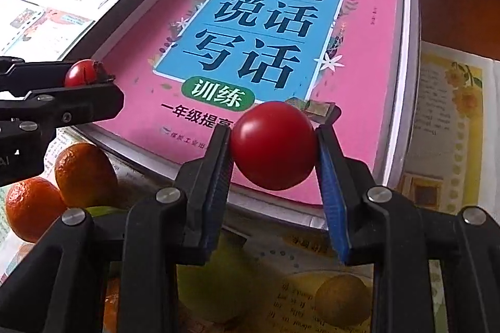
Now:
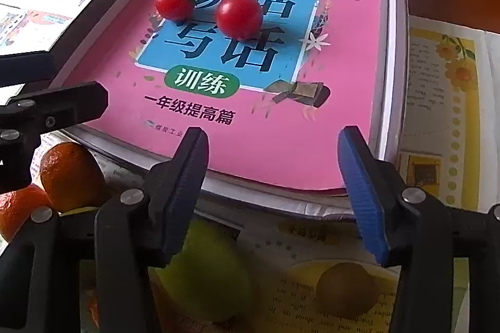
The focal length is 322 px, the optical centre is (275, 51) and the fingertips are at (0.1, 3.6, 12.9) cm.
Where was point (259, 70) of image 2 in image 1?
[275, 86]
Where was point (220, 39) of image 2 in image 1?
[238, 53]
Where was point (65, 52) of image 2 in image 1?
[85, 54]
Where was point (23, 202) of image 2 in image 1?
[36, 196]
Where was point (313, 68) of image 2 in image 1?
[326, 87]
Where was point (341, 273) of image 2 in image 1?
[339, 284]
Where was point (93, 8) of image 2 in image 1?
[114, 13]
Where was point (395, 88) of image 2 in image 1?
[404, 112]
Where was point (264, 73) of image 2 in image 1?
[279, 89]
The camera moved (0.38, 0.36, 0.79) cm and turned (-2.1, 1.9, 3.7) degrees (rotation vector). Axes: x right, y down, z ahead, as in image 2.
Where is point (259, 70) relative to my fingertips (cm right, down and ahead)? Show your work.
In image 1: (275, 86)
Lens distortion: small
Corrected for the turn = (275, 86) rotated by (2.1, -1.9, -3.7) degrees = (266, 74)
Parallax in x = 266 − 259 = 7 px, too small to triangulate
Estimated depth ≈ 20.0 cm
Right of the camera = (x − centre x) × depth / focal length = (259 − 275) × 20.0 / 322 = -1.0 cm
Down from the camera = (y − centre y) × depth / focal length = (70 − 51) × 20.0 / 322 = 1.2 cm
From the fingertips = (right, down, depth) − fingertips = (-1.0, 1.2, 20.0) − (0.1, 3.6, 12.9) = (-1.1, -2.4, 7.1) cm
Between the fingers? no
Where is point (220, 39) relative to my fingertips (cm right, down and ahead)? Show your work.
In image 1: (238, 53)
Lens distortion: small
Corrected for the turn = (238, 53) rotated by (2.1, -1.9, -3.7) degrees = (227, 44)
Parallax in x = 227 − 220 = 7 px, too small to triangulate
Estimated depth ≈ 22.1 cm
Right of the camera = (x − centre x) × depth / focal length = (220 − 275) × 22.1 / 322 = -3.8 cm
Down from the camera = (y − centre y) × depth / focal length = (39 − 51) × 22.1 / 322 = -0.8 cm
From the fingertips = (right, down, depth) − fingertips = (-3.8, -0.8, 22.1) − (0.1, 3.6, 12.9) = (-3.9, -4.4, 9.2) cm
Between the fingers? no
